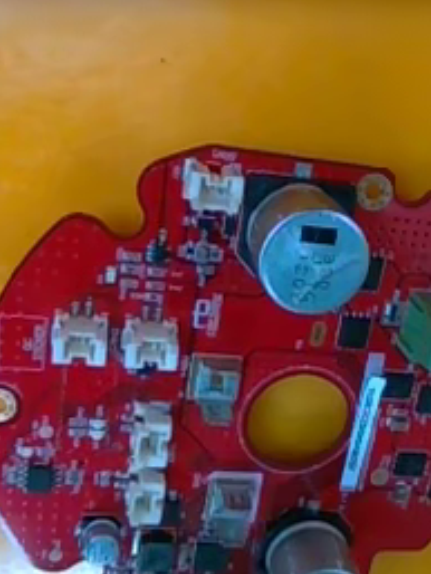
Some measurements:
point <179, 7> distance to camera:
14 centimetres
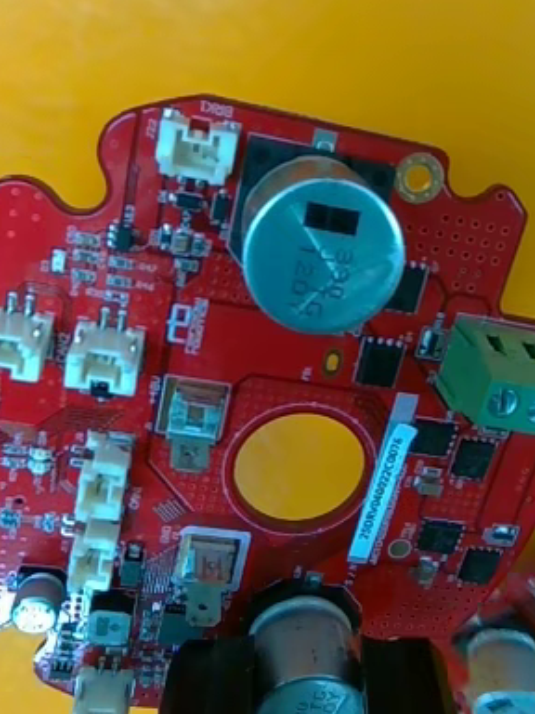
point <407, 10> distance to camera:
11 centimetres
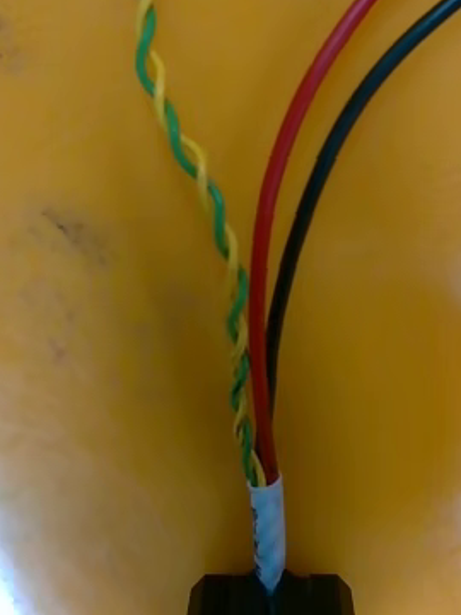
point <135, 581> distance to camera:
10 centimetres
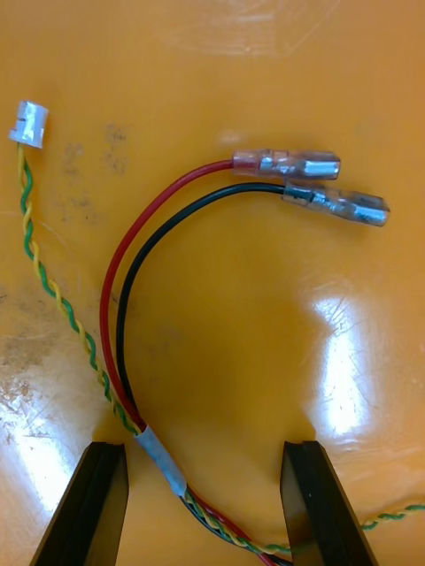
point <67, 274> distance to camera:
8 centimetres
